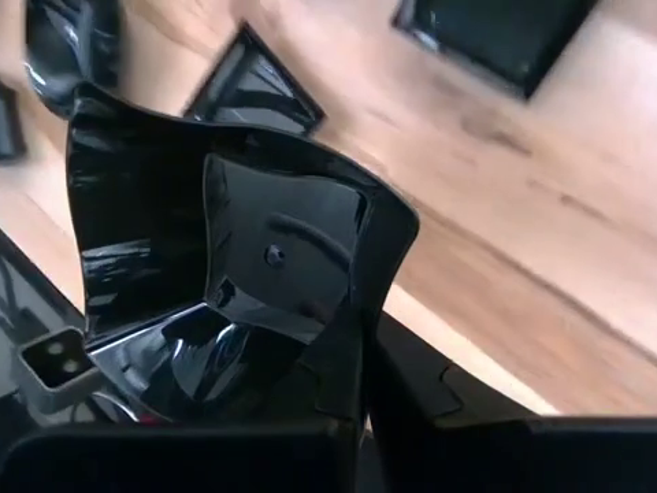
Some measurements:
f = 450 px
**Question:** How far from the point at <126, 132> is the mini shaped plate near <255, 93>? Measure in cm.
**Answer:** approx. 10.2 cm

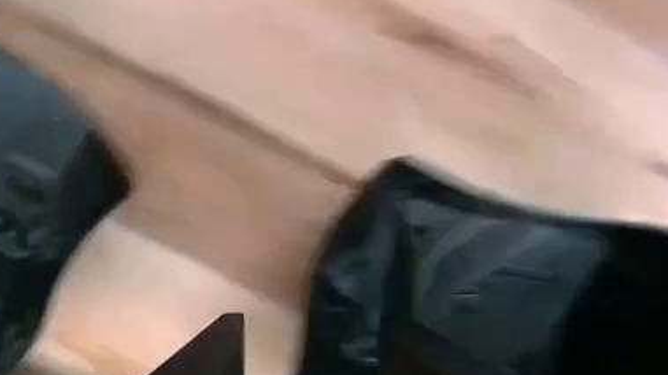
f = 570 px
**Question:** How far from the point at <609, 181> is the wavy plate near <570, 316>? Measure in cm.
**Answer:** approx. 3.4 cm

